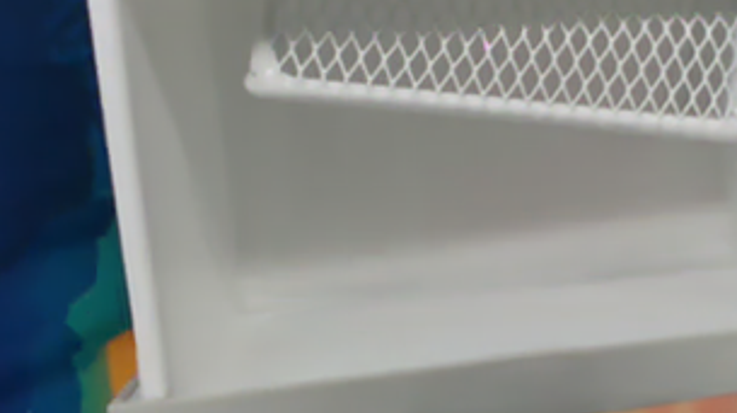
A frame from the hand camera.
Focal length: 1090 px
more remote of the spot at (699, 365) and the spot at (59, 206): the spot at (59, 206)
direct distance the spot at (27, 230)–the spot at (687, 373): 27.3 centimeters
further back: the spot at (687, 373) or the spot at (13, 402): the spot at (13, 402)
